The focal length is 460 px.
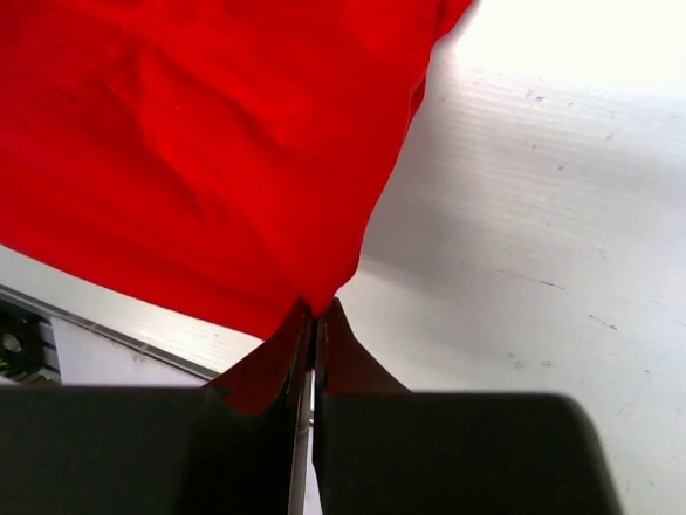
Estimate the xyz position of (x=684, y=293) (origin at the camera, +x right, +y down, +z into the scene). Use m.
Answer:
(0.172, 0.018, 0.230)

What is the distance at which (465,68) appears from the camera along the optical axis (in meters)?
0.22

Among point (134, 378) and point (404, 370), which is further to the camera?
point (134, 378)

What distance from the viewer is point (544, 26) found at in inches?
8.03

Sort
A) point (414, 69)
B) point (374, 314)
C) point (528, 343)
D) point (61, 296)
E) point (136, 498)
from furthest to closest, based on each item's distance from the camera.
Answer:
point (61, 296)
point (374, 314)
point (528, 343)
point (414, 69)
point (136, 498)

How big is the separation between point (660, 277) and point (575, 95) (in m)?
0.10

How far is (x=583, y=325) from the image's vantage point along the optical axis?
254mm

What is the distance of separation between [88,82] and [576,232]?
0.28 metres

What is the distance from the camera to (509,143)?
0.751 feet

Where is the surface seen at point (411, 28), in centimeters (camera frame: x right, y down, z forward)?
(3.1, -10.5, 21.0)

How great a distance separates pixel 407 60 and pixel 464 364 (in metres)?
0.18

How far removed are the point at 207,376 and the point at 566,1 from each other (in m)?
0.34

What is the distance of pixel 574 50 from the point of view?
0.670 feet

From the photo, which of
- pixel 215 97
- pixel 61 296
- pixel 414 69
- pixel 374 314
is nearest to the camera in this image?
pixel 414 69

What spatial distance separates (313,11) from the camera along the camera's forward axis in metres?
0.22

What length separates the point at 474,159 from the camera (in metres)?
0.24

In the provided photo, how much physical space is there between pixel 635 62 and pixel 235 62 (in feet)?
0.61

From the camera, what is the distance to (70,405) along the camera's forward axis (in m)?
0.03

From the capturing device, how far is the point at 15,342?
0.43 meters

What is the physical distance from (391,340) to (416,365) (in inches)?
0.94

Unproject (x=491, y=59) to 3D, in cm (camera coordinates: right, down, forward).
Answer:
(7.0, -9.4, 21.6)

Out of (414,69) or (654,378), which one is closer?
(414,69)

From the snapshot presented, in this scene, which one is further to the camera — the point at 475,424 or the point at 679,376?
the point at 679,376
